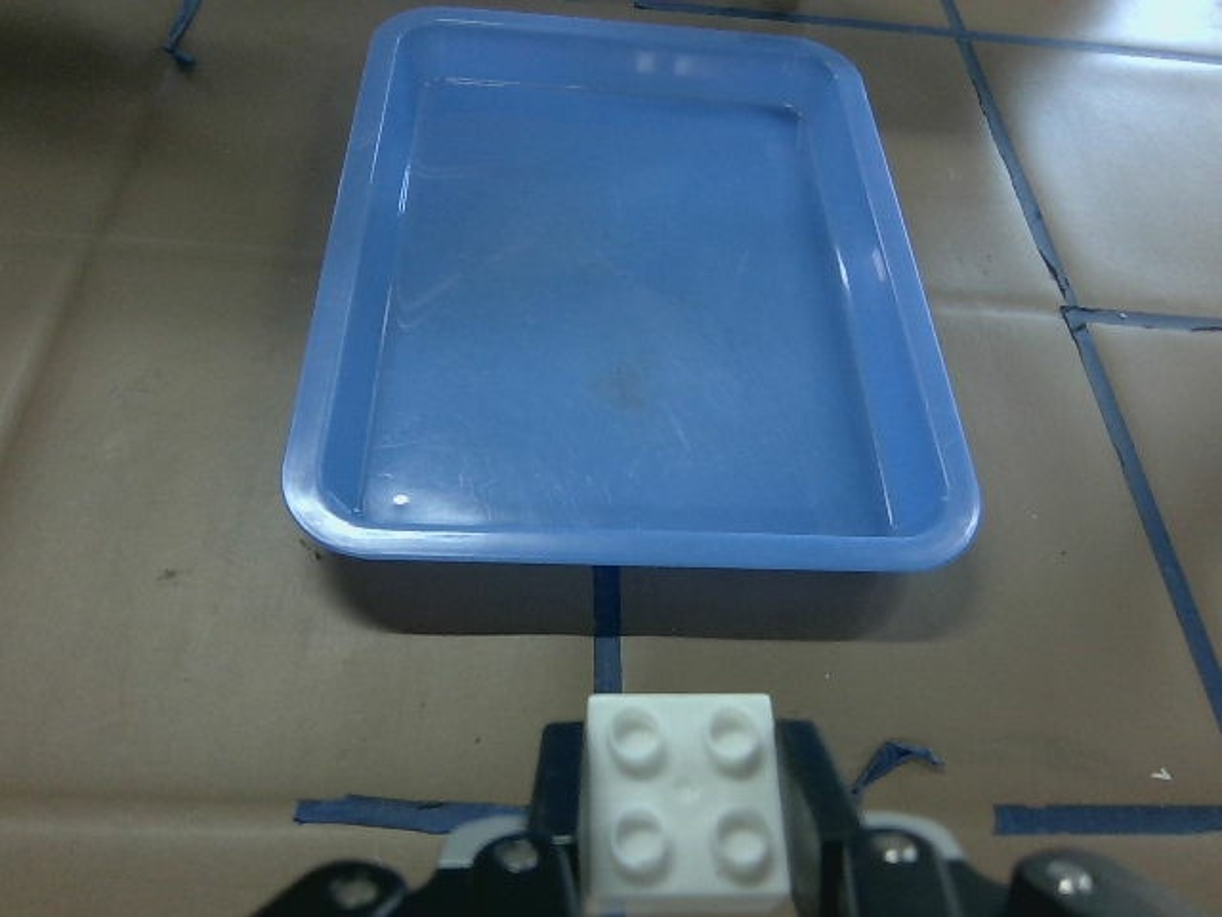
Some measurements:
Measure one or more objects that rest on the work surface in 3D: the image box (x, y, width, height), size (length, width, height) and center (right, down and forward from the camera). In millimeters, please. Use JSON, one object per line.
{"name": "blue plastic tray", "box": [283, 10, 697, 559], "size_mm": [328, 261, 33], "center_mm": [7, -93, 415]}

